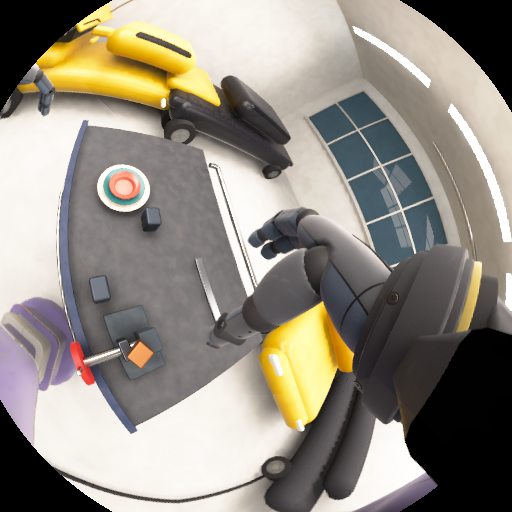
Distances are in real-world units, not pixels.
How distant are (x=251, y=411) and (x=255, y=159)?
4.70 metres

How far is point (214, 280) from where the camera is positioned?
2.091ft

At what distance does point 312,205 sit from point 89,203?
5.16m

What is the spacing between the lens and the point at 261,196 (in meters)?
3.33

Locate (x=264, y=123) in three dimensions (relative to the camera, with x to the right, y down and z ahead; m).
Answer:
(0.137, -2.141, 2.299)

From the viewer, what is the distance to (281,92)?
3664 millimetres

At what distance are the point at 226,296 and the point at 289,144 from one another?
229.24 inches

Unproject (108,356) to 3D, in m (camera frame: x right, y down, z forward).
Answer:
(-0.321, 0.219, 0.244)

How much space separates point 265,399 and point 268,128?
4072 mm

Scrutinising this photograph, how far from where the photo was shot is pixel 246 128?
233.9 cm

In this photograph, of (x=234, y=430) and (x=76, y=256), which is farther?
(x=234, y=430)

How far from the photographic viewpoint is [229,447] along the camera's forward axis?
1.10 meters

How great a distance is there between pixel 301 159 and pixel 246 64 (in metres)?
3.30

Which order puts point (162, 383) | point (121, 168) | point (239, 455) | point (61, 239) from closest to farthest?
point (61, 239) → point (162, 383) → point (121, 168) → point (239, 455)

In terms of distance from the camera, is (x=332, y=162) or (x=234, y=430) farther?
(x=332, y=162)

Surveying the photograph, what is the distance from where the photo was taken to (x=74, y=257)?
0.921 ft

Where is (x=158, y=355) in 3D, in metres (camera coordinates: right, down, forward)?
(-0.260, 0.266, 0.370)

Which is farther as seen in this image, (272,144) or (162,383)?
(272,144)

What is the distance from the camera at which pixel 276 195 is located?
3932 mm

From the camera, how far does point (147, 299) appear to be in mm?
423

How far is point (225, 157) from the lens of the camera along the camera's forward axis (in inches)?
109.94

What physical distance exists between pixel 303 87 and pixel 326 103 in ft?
3.04

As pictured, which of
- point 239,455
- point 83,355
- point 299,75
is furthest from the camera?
point 299,75
